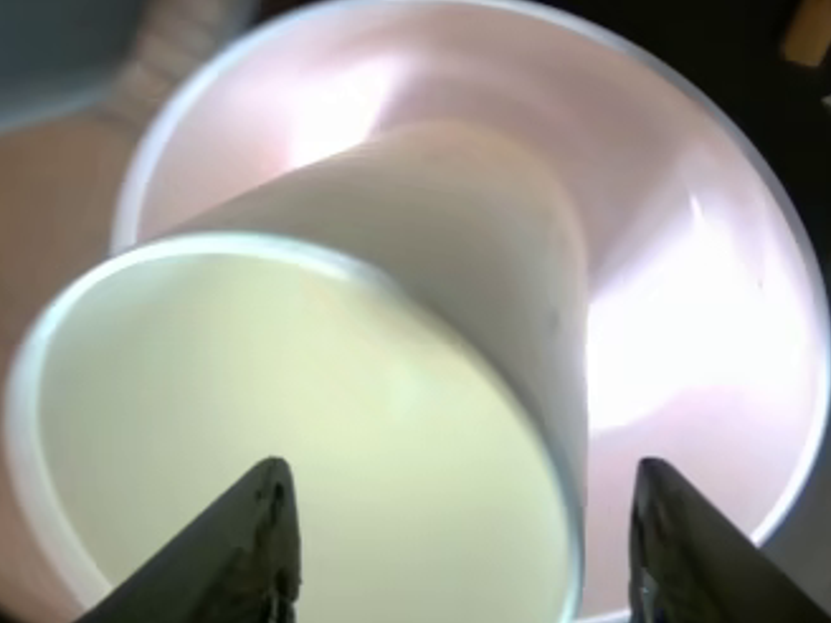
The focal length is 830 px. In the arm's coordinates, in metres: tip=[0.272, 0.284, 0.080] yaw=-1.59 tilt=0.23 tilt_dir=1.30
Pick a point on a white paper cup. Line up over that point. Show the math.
White paper cup: at (368, 249)
Spot straight below the gripper: (550, 239)
Error right in the picture ~ -0.012 m
Error up in the picture ~ 0.031 m
Picture right, in the arm's axes = (cos(yaw), sin(yaw)) = (cos(-1.59), sin(-1.59)) = (-0.019, -1.000)
Picture up, in the arm's axes = (-sin(yaw), cos(yaw)) = (1.000, -0.019)
Move = error right * picture right + error up * picture up = -0.012 * (-0.019, -1.000) + 0.031 * (1.000, -0.019) = (0.031, 0.011) m
Target = tip + move = (0.272, 0.284) + (0.031, 0.011) = (0.303, 0.295) m
Length of the move = sqrt(0.031**2 + 0.011**2) = 0.033 m
Lined up before moving (within 0.02 m)? 0.033 >= 0.02, so no
